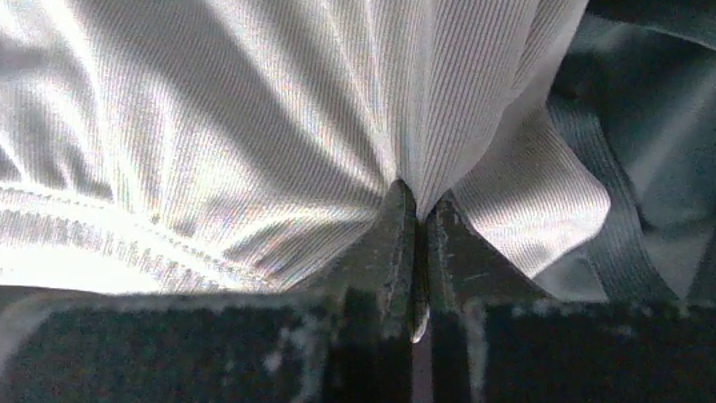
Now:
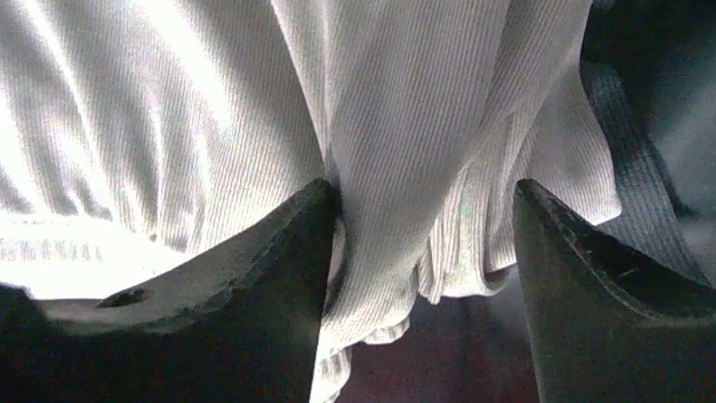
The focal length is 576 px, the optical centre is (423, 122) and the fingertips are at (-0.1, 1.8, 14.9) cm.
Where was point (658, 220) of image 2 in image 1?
[628, 236]
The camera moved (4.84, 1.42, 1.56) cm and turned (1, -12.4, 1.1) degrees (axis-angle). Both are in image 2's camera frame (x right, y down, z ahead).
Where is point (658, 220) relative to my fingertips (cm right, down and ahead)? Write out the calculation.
Same point in image 1: (628, 236)
Lens distortion: small
With the camera's turn undone = (628, 236) rotated by (-1, 12.4, -1.1) degrees = (787, 254)
Shift in x = 787 - 658 = 129 px
Pixels from centre = 787 - 423 = 364 px
Depth = (focal length * move right - pixels from centre * move ahead) / shift = (576 * 4.84 - 364 * 1.56) / 129 = (2787.84 - 567.84) / 129 = 2220 / 129 = 17.2 cm
Right of the camera = (x - centre x) * depth / focal length = (658 - 423) * 17.2 / 576 = 7.0 cm
Down from the camera = (y - centre y) * depth / focal length = (220 - 122) * 17.2 / 576 = 2.9 cm
Offset = (right, down, depth) - fingertips = (7.0, 2.9, 17.2) - (-0.1, 1.8, 14.9) = (7.1, 1.1, 2.3) cm
If I closed now, would that point be between the fingertips? no
